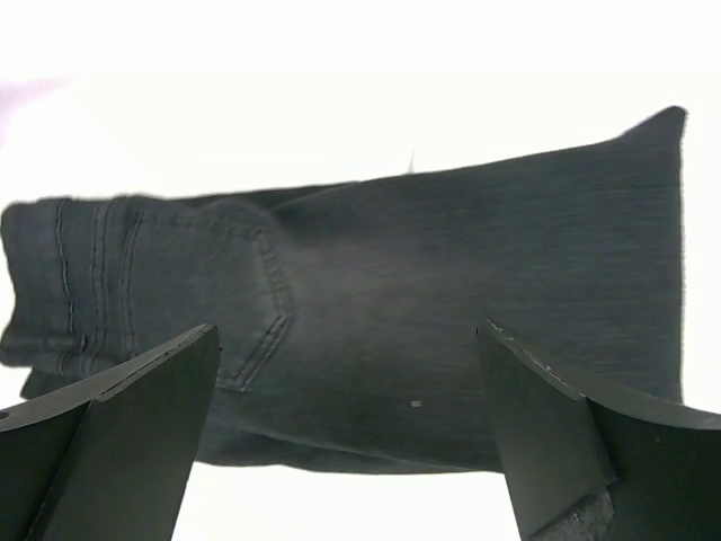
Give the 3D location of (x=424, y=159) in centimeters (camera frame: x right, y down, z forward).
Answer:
(4.0, -7.4, 28.9)

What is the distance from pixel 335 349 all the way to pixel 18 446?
0.211m

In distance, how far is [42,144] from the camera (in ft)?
1.421

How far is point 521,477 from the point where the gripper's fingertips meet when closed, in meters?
0.067

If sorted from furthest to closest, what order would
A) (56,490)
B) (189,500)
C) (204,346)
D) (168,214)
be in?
(189,500) > (168,214) > (204,346) > (56,490)

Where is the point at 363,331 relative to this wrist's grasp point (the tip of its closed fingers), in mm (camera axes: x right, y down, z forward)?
(6, 15, 114)

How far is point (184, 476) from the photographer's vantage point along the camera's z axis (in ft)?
0.393

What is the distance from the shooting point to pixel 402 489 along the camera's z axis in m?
0.314

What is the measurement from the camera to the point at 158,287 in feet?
1.041

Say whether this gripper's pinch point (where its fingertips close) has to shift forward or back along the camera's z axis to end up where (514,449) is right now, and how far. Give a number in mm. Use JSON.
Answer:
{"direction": "back", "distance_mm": 36}

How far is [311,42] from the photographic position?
0.313 metres

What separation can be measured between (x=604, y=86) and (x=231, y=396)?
0.296 metres

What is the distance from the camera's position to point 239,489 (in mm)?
371

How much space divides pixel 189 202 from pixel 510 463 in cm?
29.4

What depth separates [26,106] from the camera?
0.438 m

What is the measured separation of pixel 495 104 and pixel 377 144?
7.8cm

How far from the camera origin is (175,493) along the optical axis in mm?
114

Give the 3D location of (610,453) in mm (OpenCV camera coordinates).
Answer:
(39, 28, 69)

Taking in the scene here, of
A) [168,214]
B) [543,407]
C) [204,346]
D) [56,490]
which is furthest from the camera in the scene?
[168,214]

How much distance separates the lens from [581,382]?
90mm

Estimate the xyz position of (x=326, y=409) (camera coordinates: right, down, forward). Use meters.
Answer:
(-0.022, 0.083, 0.271)

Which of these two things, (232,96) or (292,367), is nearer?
(292,367)

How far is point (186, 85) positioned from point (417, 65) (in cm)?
19.4

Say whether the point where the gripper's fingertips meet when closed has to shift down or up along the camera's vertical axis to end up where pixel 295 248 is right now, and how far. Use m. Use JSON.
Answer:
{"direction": "up", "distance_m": 0.035}

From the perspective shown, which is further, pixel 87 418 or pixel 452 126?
pixel 452 126

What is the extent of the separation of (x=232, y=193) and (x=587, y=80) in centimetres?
24.6

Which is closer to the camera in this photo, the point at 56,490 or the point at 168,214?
the point at 56,490
